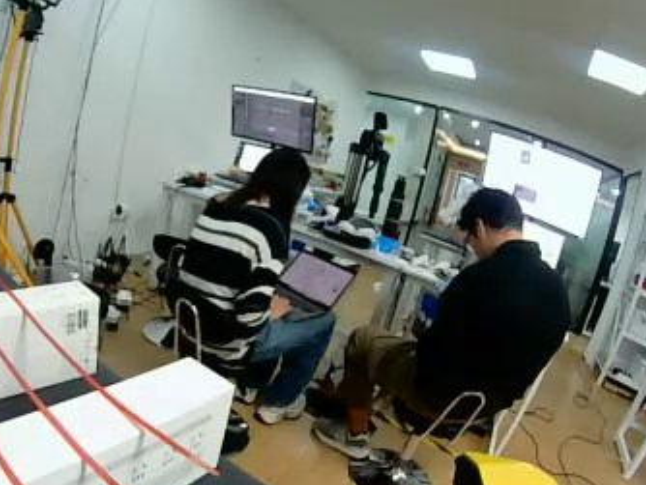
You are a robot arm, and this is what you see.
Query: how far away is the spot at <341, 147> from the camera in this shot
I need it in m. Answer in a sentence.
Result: The spot at <341, 147> sits about 5.66 m away.
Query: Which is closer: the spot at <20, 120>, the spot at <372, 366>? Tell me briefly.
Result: Closer: the spot at <372, 366>
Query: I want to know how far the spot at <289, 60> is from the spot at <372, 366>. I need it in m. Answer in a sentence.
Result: My estimate is 3.63 m.
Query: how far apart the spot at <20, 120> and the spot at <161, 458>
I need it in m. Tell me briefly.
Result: Around 2.46 m.
